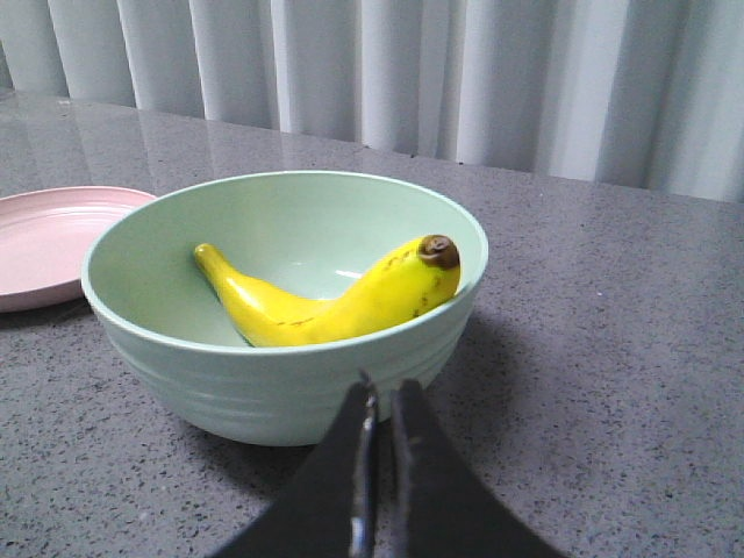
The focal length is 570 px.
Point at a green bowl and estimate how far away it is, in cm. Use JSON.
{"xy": [306, 231], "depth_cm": 37.5}
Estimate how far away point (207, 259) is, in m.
0.340
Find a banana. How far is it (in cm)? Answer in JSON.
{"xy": [416, 278], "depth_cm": 22.7}
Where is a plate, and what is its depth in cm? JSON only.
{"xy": [50, 227], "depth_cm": 50.3}
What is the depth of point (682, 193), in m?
0.612
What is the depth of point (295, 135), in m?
0.792
